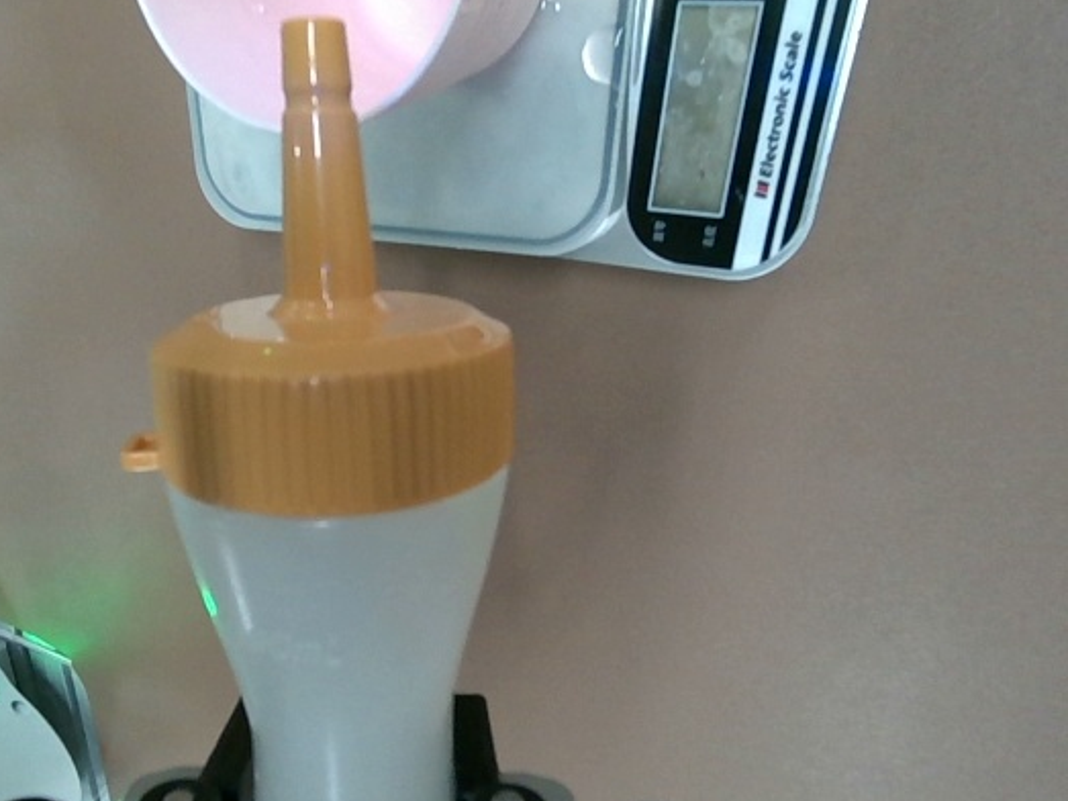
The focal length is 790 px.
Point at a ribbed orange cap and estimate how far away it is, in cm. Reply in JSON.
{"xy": [335, 397], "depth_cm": 8.2}
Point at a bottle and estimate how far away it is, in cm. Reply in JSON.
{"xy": [335, 442], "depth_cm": 8.3}
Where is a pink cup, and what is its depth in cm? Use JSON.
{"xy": [458, 33], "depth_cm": 15.0}
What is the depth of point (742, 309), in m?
0.25
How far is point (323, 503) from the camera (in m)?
0.09
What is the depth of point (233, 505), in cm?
8.8
